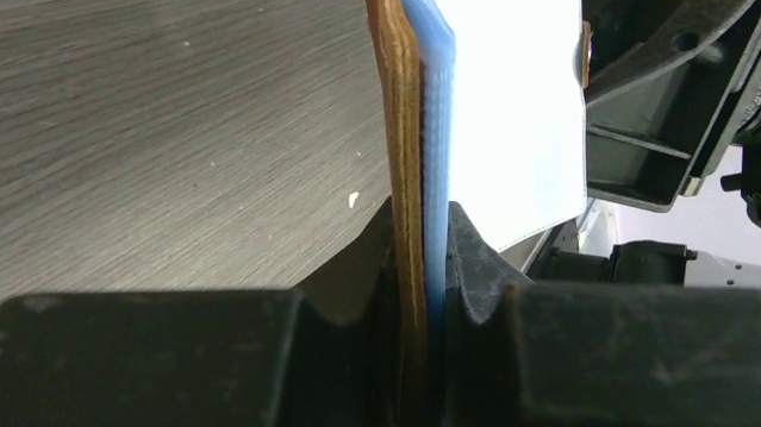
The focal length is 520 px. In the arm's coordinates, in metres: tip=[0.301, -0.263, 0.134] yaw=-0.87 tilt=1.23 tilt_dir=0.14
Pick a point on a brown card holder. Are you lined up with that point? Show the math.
Brown card holder: at (405, 180)
Going straight down, the gripper lands at: (179, 194)
Error right in the image ≈ -0.054 m, after correcting for the viewing angle (in raw pixels, the point is right of the landing spot)
Error up in the image ≈ 0.009 m
Image right, in the arm's axes = (cos(yaw), sin(yaw)) = (cos(-0.87), sin(-0.87)) = (0.645, -0.764)
Image up, in the arm's axes = (-sin(yaw), cos(yaw)) = (0.764, 0.645)
Move = error right × image right + error up × image up = -0.054 × (0.645, -0.764) + 0.009 × (0.764, 0.645) = (-0.028, 0.047) m
Target = tip + move = (0.301, -0.263) + (-0.028, 0.047) = (0.273, -0.216) m
Length of the move = √((-0.028)² + 0.047²) = 0.055 m
Lined up (within 0.02 m)? 0.055 ≥ 0.02, so no
